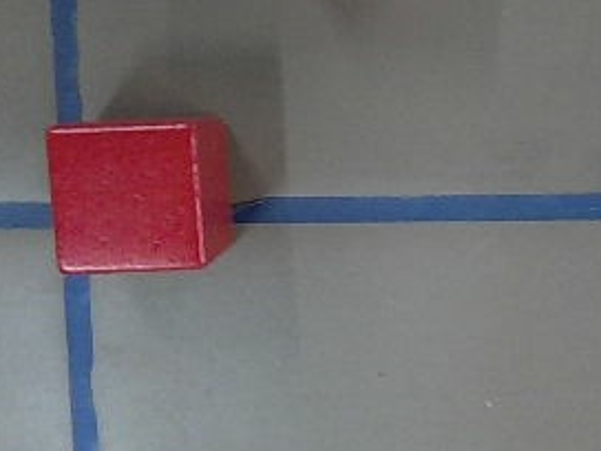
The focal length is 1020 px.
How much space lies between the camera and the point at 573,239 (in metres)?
0.373

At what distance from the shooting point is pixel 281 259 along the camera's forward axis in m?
0.389

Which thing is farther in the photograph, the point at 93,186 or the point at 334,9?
the point at 334,9

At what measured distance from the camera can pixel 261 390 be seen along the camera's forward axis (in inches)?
15.66

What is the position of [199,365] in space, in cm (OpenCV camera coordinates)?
(-3.8, 5.4, 40.0)

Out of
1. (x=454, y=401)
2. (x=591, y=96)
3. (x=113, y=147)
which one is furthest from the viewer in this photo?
(x=454, y=401)

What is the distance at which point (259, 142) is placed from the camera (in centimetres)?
38.4

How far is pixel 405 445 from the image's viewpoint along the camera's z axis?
39.3 cm

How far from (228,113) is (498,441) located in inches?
6.34

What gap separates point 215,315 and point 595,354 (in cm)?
14.5

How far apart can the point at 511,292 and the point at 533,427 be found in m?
0.054

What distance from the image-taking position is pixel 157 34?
15.07 inches

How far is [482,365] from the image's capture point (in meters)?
0.385

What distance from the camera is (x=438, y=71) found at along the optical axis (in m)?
0.371

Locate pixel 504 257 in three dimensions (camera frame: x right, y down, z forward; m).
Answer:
(0.076, 0.012, 0.378)

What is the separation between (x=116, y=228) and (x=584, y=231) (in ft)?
0.550

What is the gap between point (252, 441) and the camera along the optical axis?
1.316 feet

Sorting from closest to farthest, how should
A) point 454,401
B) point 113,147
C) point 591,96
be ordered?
point 113,147, point 591,96, point 454,401

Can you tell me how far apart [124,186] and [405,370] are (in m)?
0.127

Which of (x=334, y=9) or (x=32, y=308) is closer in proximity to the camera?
(x=334, y=9)

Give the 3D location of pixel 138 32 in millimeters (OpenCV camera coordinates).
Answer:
(-59, -71, 384)

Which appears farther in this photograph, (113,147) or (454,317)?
(454,317)

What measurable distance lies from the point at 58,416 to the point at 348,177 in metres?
0.146
